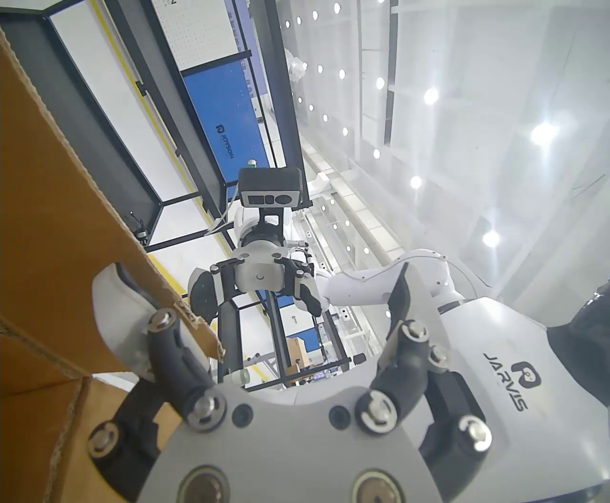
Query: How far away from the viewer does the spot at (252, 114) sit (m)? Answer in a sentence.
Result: Its depth is about 2.61 meters.
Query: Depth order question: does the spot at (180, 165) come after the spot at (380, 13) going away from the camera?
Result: No
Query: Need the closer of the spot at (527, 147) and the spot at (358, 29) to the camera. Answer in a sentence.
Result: Pretty sure it's the spot at (527, 147).
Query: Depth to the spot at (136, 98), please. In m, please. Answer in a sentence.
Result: The camera is 2.19 meters from the spot at (136, 98).
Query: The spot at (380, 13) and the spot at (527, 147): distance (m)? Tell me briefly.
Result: Just about 3.53 meters.
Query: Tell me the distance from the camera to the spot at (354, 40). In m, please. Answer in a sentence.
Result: It's about 4.42 meters away.
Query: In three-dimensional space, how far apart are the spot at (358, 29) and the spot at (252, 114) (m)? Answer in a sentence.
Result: That's roughly 3.74 meters.
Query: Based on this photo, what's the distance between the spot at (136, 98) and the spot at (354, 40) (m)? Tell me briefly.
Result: ~4.58 meters
